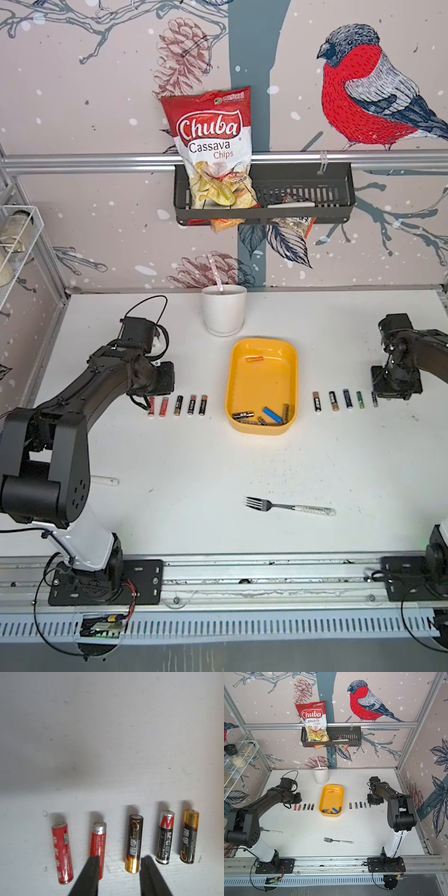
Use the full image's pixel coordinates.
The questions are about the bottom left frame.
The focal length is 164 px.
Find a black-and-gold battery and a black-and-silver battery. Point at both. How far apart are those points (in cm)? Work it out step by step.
Black-and-gold battery: at (134, 844), depth ~ 15.1 cm
Black-and-silver battery: at (165, 838), depth ~ 15.8 cm
Gap across the image ~ 3.0 cm
Depth gap = 15.8 - 15.1 = 0.7 cm
Total distance = sqrt(gap across the image**2 + depth gap**2) = sqrt(3.0**2 + 0.7**2) = 3.1 cm
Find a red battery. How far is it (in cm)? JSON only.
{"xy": [98, 846], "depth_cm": 14.6}
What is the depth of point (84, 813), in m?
0.154
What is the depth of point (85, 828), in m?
0.155
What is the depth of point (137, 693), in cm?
15.8
